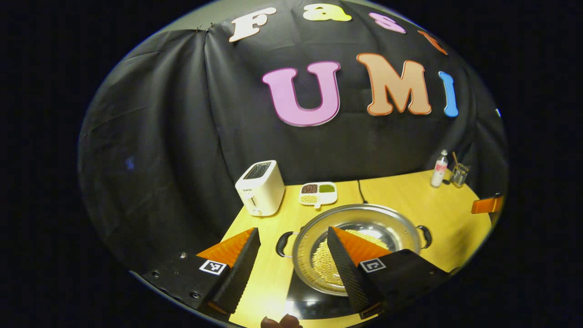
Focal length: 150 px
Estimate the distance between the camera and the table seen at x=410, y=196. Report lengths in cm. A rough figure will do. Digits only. 44
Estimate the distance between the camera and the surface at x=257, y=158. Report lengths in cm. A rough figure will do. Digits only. 68
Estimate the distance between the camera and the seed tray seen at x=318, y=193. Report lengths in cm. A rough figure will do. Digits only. 59
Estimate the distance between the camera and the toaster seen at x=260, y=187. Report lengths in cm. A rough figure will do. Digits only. 45
